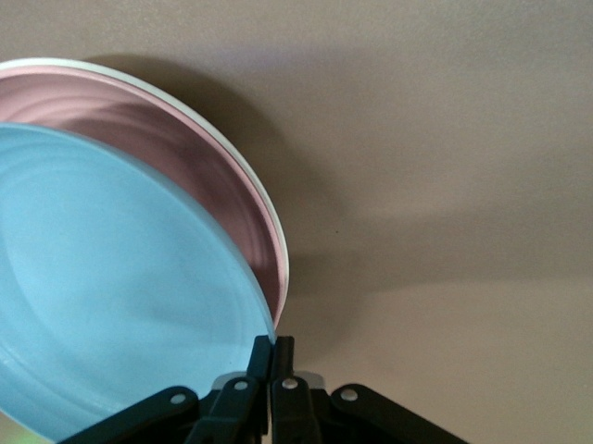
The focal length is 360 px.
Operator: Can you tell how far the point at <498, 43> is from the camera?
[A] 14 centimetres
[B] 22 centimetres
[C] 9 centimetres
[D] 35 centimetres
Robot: A
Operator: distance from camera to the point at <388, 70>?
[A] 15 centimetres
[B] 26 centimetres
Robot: A
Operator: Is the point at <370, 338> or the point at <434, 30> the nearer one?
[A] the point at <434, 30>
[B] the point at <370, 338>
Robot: A
